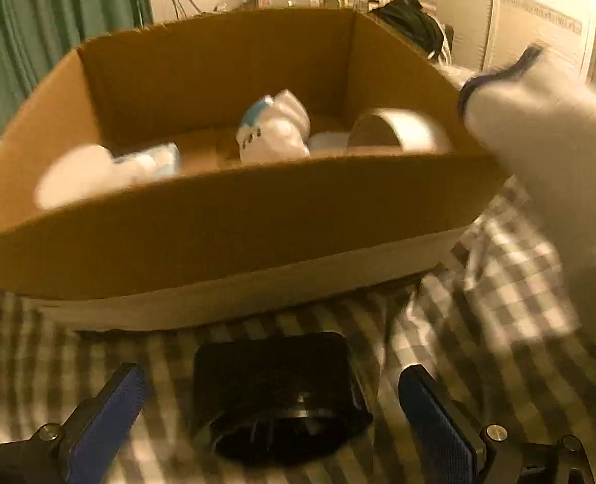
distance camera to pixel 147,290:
11cm
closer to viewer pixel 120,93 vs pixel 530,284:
pixel 530,284
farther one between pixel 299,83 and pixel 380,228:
pixel 299,83
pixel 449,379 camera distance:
14cm
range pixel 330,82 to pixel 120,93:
17cm
